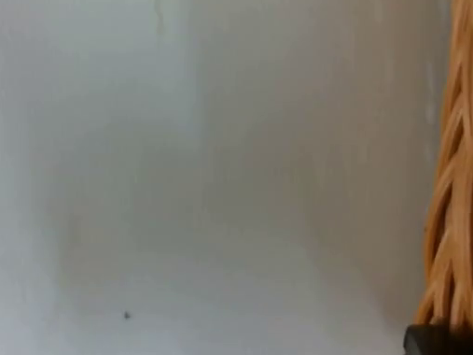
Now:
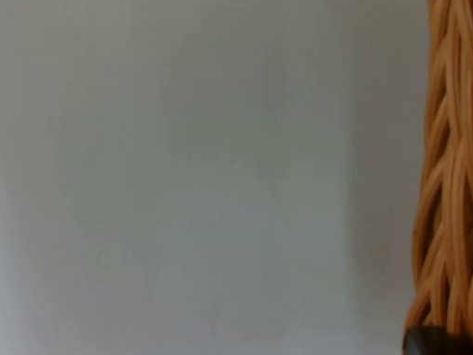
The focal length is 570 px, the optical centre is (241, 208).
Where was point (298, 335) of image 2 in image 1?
out of view
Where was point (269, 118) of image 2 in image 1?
out of view
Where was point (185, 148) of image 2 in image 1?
out of view
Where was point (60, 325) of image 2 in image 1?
out of view
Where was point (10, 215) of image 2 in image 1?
out of view
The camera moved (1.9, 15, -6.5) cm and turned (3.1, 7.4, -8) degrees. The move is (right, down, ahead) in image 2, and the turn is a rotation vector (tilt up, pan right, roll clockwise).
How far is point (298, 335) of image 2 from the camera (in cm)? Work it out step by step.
In image 1: out of view, so can't triangulate
Depth: about 26.2 cm
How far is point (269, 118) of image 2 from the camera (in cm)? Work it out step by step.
In image 1: out of view, so can't triangulate
Depth: about 23.4 cm
